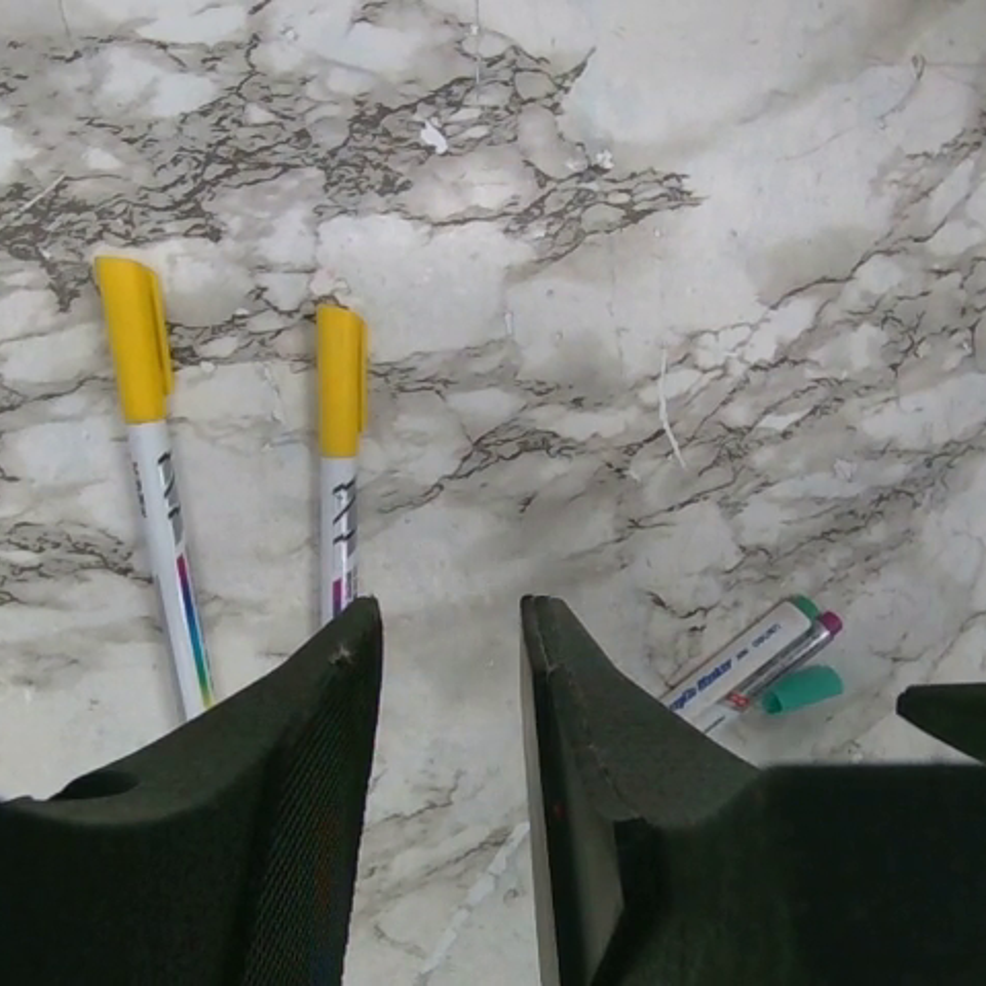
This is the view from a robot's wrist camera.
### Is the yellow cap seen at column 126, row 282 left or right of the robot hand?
left

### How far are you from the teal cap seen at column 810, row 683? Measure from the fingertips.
23.3 centimeters

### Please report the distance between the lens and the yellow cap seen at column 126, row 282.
22.1 centimeters

